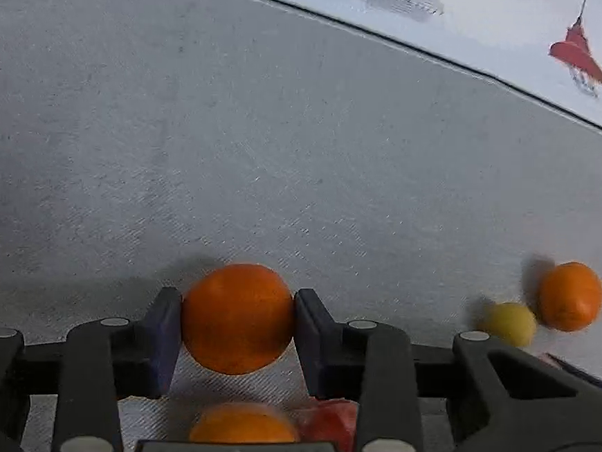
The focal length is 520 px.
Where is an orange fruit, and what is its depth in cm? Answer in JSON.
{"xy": [239, 312], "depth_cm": 13.9}
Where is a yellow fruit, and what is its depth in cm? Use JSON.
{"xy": [511, 321], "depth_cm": 21.7}
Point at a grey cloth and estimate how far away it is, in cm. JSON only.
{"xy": [66, 134], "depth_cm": 20.3}
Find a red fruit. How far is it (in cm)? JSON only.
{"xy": [331, 421], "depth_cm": 16.5}
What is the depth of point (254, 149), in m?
0.23
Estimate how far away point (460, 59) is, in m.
0.31
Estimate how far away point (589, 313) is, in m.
0.23
